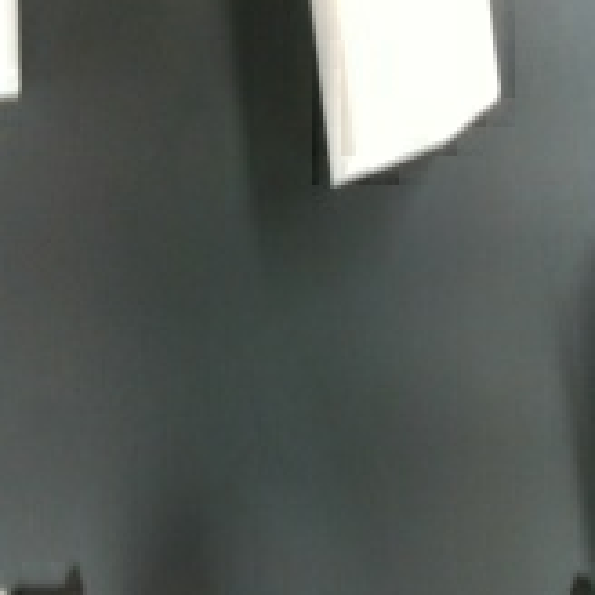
(1) What's the camera's distance to the spot at x=273, y=379?
a: 569 mm
b: 287 mm
c: 145 mm
Solution: c: 145 mm
(2) What's the camera's distance to the spot at x=473, y=549?
a: 25 mm
b: 150 mm
c: 83 mm
d: 46 mm
Solution: b: 150 mm
(3) What's the camera's distance to the spot at x=150, y=194?
a: 142 mm
b: 101 mm
c: 201 mm
d: 283 mm
Solution: a: 142 mm
(4) What's the camera's distance to the spot at x=223, y=117?
a: 209 mm
b: 144 mm
Solution: b: 144 mm
(5) What's the camera's distance to the spot at x=146, y=415?
a: 16 mm
b: 142 mm
c: 69 mm
d: 34 mm
Solution: b: 142 mm
(6) What's the camera's distance to the spot at x=23, y=527?
a: 223 mm
b: 138 mm
Solution: b: 138 mm
(7) Where along the depth axis is the spot at x=157, y=535, counting from the camera?
a: 142 mm
b: 212 mm
Solution: a: 142 mm
